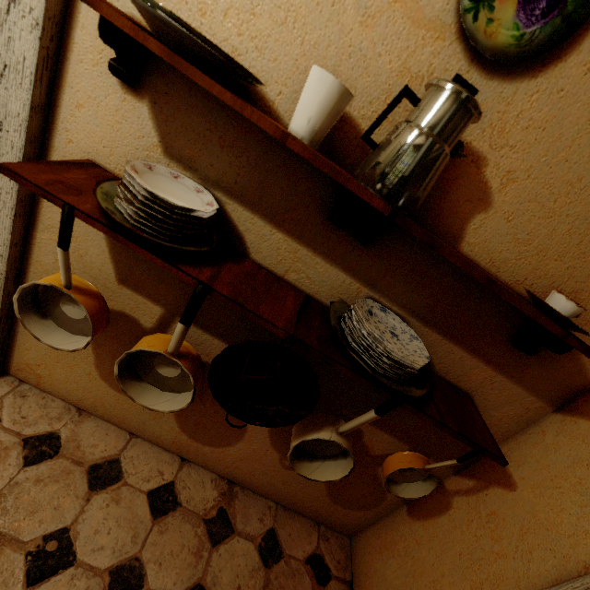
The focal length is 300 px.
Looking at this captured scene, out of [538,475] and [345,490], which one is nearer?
[538,475]

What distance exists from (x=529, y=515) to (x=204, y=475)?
4.52ft

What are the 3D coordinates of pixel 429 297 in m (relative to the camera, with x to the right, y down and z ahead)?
(0.45, 0.01, 0.99)

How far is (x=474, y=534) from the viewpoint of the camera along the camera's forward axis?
3.76ft

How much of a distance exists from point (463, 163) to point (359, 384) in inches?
32.9

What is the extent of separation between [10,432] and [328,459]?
131 centimetres

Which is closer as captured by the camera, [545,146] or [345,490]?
[545,146]

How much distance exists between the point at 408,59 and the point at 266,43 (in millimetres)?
353

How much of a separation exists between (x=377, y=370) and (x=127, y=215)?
0.76 meters

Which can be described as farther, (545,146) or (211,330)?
(211,330)

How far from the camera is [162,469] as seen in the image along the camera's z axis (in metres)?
1.43

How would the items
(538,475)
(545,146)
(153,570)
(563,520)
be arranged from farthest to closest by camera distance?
(153,570) > (538,475) > (563,520) > (545,146)

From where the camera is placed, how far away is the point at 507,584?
3.22 ft

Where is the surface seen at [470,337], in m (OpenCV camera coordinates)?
(0.62, 0.15, 1.04)

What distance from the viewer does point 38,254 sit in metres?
1.08

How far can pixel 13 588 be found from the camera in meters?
0.94

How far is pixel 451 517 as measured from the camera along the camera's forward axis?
1.26 m

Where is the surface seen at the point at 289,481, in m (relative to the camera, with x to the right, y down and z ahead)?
(-0.03, 0.96, 1.51)

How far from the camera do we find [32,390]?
1381 mm

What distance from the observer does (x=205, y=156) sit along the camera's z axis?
868 mm

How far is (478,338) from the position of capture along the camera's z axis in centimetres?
104

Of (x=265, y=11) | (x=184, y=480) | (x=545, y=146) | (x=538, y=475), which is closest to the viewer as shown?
(x=265, y=11)

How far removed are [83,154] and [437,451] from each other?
5.72 ft
